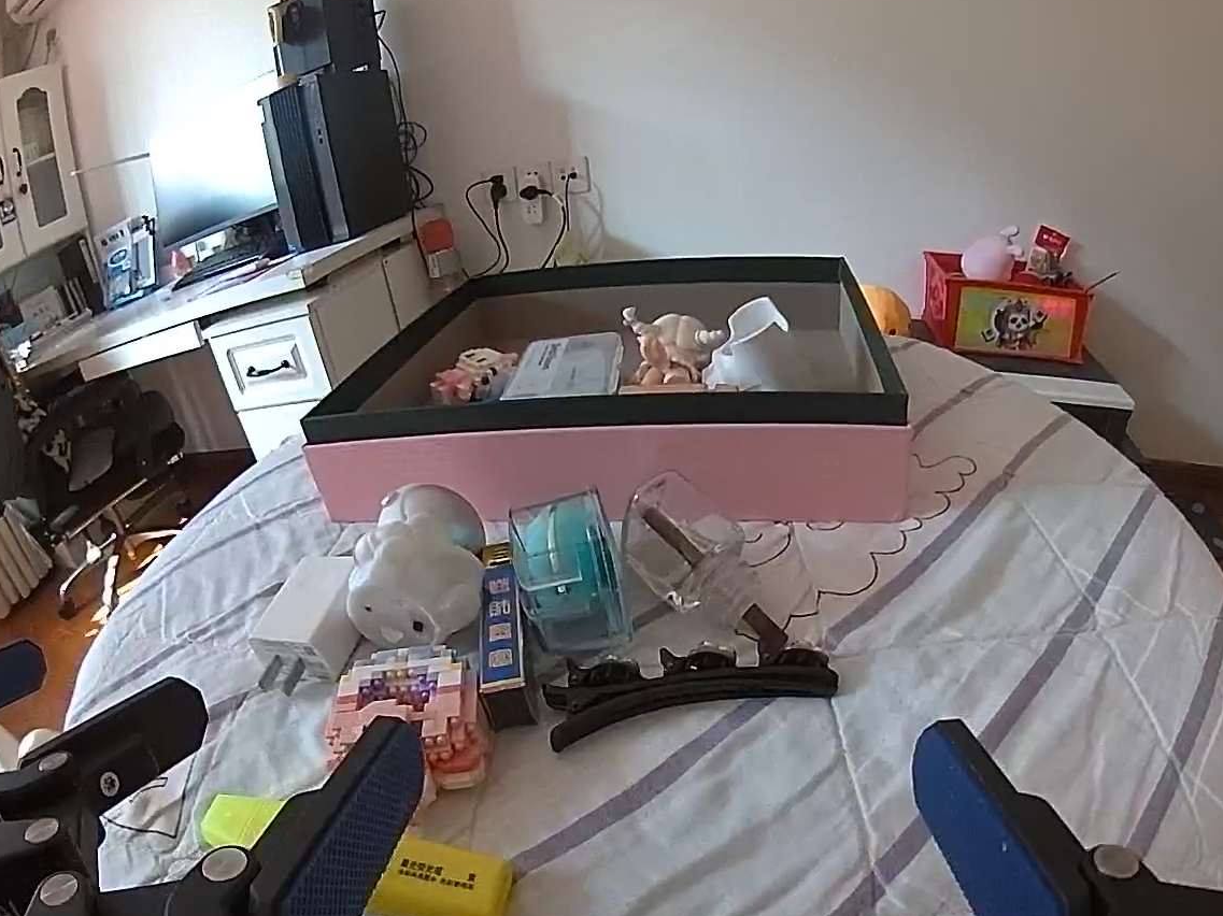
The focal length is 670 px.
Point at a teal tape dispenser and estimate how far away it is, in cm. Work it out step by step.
Pixel: (569, 582)
Edges: (518, 591), (616, 569)
Span in pixels = sqrt((616 - 518)^2 + (591 - 569)^2) = 100 px
Actual span ≈ 3.3 cm
Distance = focal length * actual span / span in pixels = 670 * 3.3 / 100 = 22.1 cm
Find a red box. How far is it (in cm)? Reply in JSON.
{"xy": [1010, 308], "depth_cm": 110.4}
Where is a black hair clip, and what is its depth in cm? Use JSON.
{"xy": [698, 689], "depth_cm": 20.5}
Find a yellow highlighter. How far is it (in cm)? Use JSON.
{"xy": [451, 883], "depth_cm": 14.8}
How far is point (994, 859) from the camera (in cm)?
7.7
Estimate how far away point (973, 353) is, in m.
1.17
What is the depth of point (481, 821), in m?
0.17
